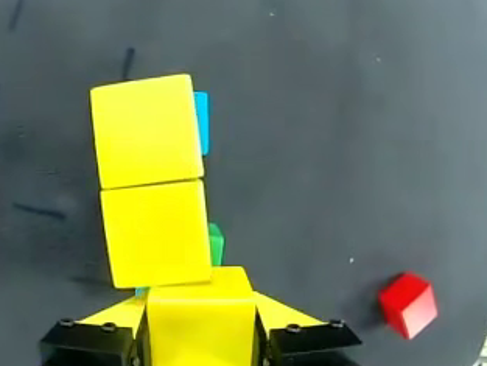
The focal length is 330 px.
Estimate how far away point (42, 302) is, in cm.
18.0
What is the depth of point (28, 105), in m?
0.175
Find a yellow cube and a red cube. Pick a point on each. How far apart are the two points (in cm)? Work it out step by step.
Yellow cube: at (145, 125), depth ≈ 9.3 cm
Red cube: at (408, 304), depth ≈ 16.6 cm
Offset across the image ≈ 17.8 cm
Depth offset = 16.6 - 9.3 = 7.3 cm
Straight-line distance = sqrt(offset across the image^2 + depth offset^2) = sqrt(17.8^2 + 7.3^2) = 19.2 cm
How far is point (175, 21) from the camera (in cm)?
17.9
